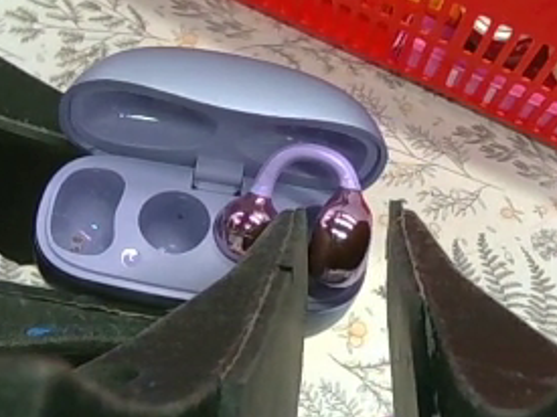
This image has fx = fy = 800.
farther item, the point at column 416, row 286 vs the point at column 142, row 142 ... the point at column 142, row 142
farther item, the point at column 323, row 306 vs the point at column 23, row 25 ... the point at column 23, row 25
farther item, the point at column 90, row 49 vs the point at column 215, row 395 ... the point at column 90, row 49
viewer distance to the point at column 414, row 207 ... 55 centimetres
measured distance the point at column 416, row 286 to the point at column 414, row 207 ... 45 centimetres
